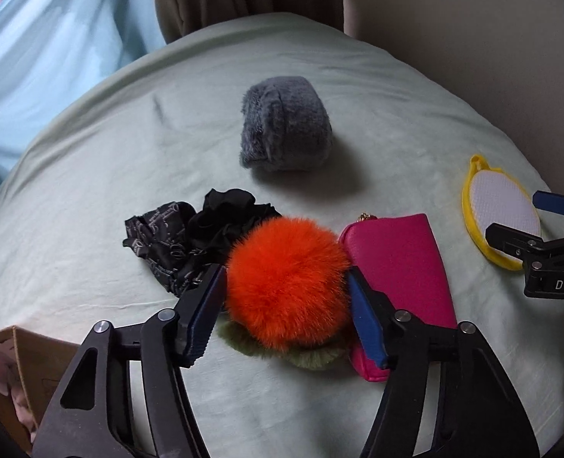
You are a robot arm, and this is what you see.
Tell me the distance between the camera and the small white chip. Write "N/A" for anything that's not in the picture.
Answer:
N/A
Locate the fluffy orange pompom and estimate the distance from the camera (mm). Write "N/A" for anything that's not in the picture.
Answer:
column 287, row 282, 96 mm
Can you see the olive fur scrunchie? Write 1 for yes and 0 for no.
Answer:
1
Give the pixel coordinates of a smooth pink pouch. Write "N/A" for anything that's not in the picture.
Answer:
column 401, row 278
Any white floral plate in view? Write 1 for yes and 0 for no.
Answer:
0
